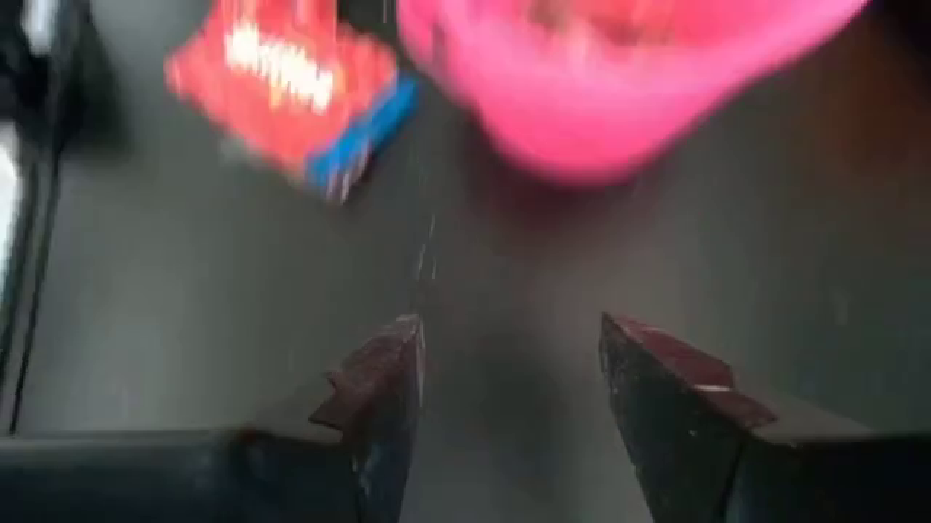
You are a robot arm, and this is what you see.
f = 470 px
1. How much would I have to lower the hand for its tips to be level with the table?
about 11.3cm
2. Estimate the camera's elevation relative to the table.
about 22.4cm
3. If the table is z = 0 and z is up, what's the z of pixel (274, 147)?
about 2.6cm
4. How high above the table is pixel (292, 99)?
about 2.9cm
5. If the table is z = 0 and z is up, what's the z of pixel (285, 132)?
about 2.7cm
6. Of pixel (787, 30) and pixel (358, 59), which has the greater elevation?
pixel (787, 30)
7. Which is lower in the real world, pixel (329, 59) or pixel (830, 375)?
pixel (830, 375)
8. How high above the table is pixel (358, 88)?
about 2.0cm
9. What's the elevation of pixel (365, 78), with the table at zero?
about 1.8cm
